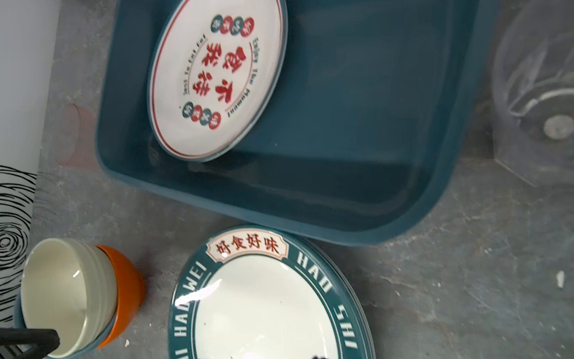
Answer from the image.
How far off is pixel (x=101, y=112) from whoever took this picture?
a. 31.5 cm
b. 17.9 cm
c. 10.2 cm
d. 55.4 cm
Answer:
a. 31.5 cm
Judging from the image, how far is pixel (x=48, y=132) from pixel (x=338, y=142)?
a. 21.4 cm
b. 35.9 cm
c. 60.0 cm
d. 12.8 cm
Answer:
c. 60.0 cm
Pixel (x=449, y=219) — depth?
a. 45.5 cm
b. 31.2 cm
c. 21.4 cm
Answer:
c. 21.4 cm
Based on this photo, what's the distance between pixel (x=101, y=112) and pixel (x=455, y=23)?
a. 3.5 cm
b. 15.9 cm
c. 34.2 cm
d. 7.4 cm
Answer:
c. 34.2 cm
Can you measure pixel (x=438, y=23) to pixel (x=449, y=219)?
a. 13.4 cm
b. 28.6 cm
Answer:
a. 13.4 cm
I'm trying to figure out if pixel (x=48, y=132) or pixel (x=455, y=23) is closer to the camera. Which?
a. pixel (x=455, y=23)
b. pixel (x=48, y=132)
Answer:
a. pixel (x=455, y=23)
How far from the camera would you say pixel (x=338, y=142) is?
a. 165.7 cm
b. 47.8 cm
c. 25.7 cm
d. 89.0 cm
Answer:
c. 25.7 cm
